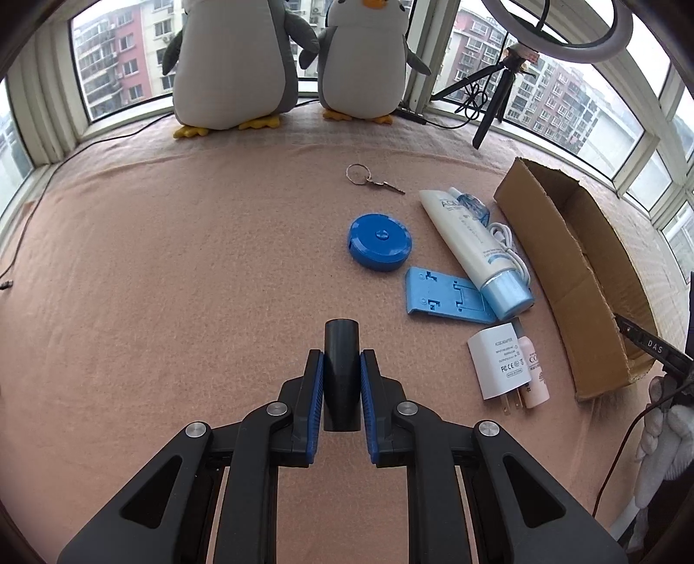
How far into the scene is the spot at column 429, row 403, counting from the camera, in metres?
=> Around 0.150m.
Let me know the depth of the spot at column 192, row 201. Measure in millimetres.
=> It's about 211mm away.
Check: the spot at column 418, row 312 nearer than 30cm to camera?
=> yes
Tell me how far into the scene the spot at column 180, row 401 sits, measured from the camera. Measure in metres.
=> That's 0.131m.
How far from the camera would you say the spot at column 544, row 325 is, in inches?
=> Roughly 7.5in.
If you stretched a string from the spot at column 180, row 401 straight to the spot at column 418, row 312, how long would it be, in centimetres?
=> About 16.9cm, straight-line.
